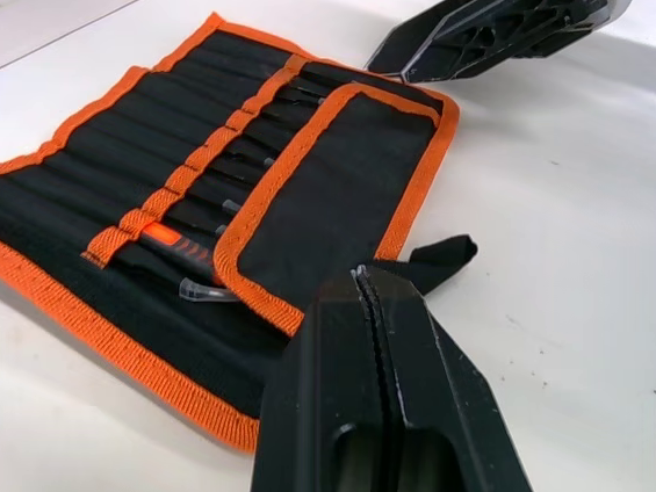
Give me the depth of the spot at pixel <593, 161>. The camera sees the spot at pixel <593, 161> at a depth of 23.6 cm.
Tell me if the spot at pixel <280, 298> is farther away than the spot at pixel <292, 166>. Reply YES or NO. NO
Of the spot at pixel <98, 464> and the spot at pixel <250, 99>, which sits deeper in the scene? Of the spot at pixel <98, 464> and the spot at pixel <250, 99>, the camera is farther from the spot at pixel <250, 99>.
Give the depth of the spot at pixel <240, 175> relative to the camera. The spot at pixel <240, 175> sits 20.1 cm from the camera.
Give me the depth of the spot at pixel <125, 311>. The spot at pixel <125, 311> has a depth from the camera of 15.4 cm.
Checking: how far is the spot at pixel <250, 99> from the spot at pixel <280, 298>? The vector from the spot at pixel <250, 99> to the spot at pixel <280, 298> has a length of 12.0 cm.
Length of the straight line joining the spot at pixel <240, 175> and the spot at pixel <593, 161>? Taking depth into account, the spot at pixel <240, 175> and the spot at pixel <593, 161> are 18.0 cm apart.
